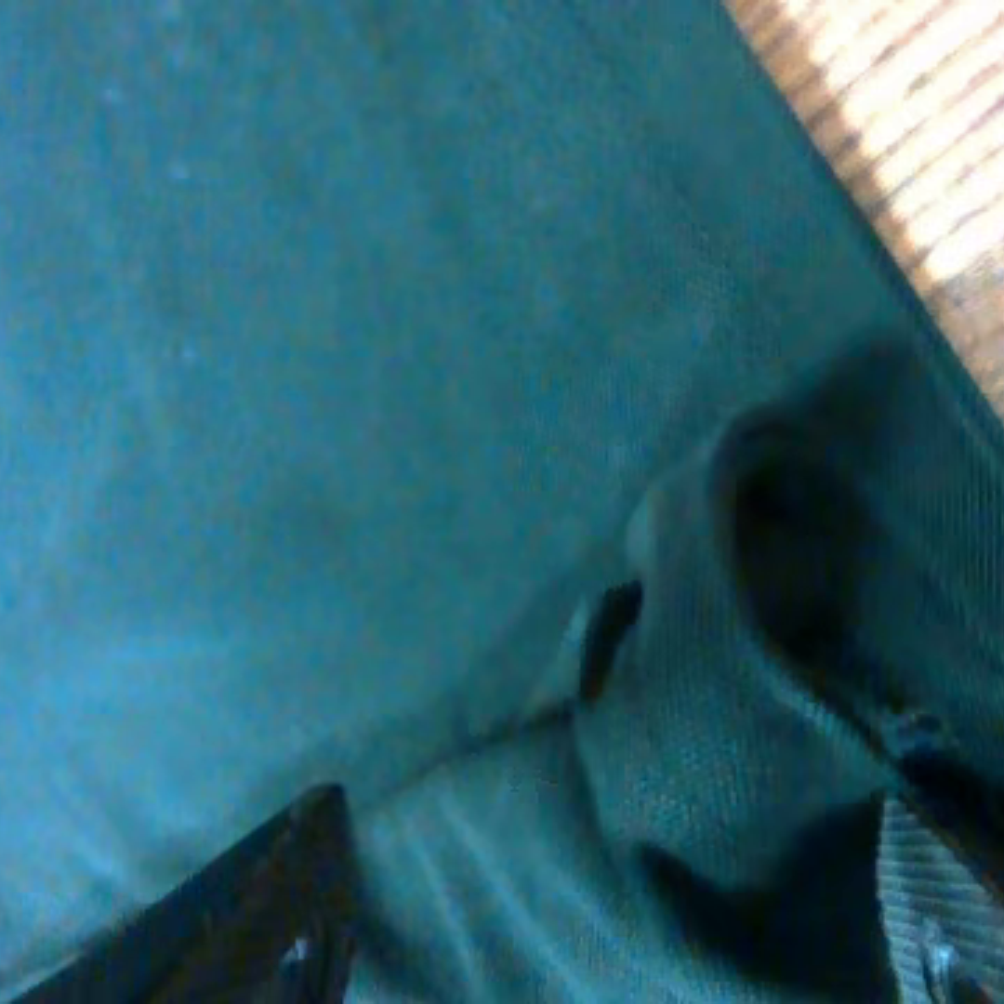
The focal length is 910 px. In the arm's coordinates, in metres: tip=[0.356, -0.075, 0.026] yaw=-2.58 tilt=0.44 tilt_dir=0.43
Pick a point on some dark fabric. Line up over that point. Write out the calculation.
Dark fabric: at (389, 442)
Where the gripper would land: (712, 720)
Gap right in the image ≈ -0.062 m
Gap up in the image ≈ 0.023 m
Image right, in the arm's axes = (cos(yaw), sin(yaw)) = (cos(-2.58), sin(-2.58)) = (-0.846, -0.533)
Image up, in the arm's axes = (-sin(yaw), cos(yaw)) = (0.533, -0.846)
Move = gap right × image right + gap up × image up = -0.062 × (-0.846, -0.533) + 0.023 × (0.533, -0.846) = (0.065, 0.014) m
Goal = tip + move = (0.356, -0.075) + (0.065, 0.014) = (0.421, -0.061) m
Length of the move = √(0.065² + 0.014²) = 0.066 m
Lined up before moving (within 0.02 m)? 0.066 ≥ 0.02, so no
